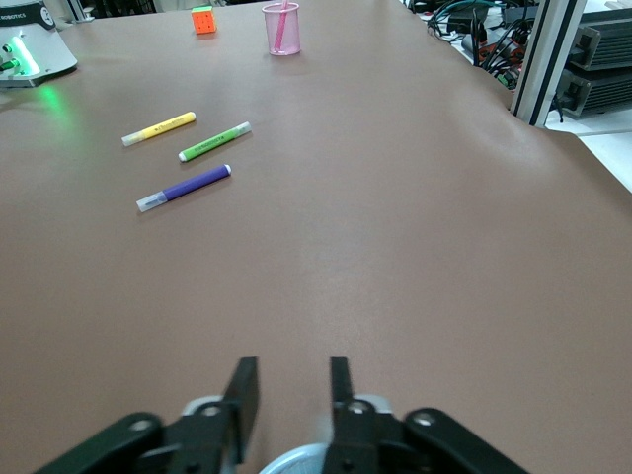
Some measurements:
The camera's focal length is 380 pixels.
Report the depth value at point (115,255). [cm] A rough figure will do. Approx. 43 cm.
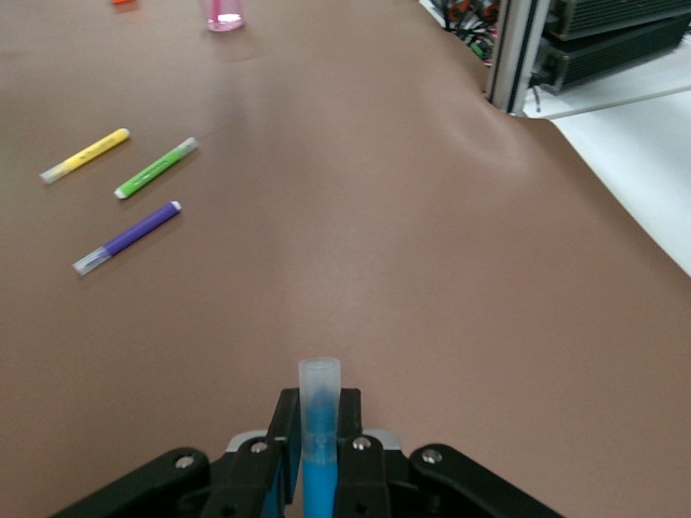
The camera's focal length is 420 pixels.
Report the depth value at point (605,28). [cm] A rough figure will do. Approx. 58 cm.
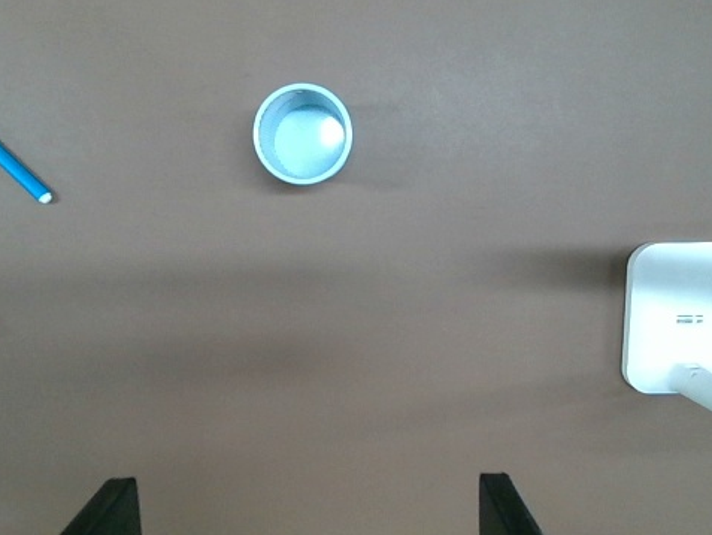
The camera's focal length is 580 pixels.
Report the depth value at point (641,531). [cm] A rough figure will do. Approx. 69 cm.
